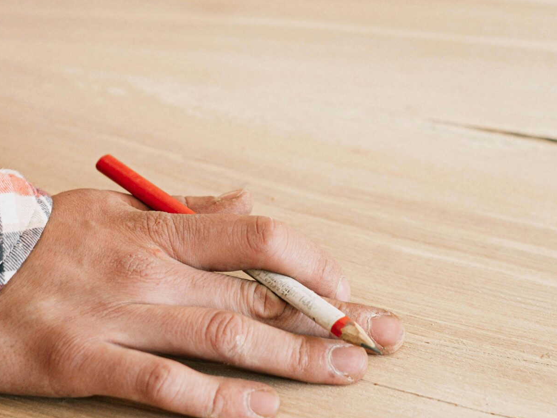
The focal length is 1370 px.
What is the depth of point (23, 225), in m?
0.54
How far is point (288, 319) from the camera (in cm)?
53.9
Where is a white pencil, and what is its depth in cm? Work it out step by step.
Location: (261, 275)
Endpoints: (100, 159), (379, 353)
Size in pixels = sqrt((379 - 100)^2 + (353 - 159)^2) = 340 px
True size ≈ 13.3 cm
Distance = focal length * true size / size in pixels = 1370 * 13.3 / 340 = 53.6 cm
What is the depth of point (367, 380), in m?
0.52
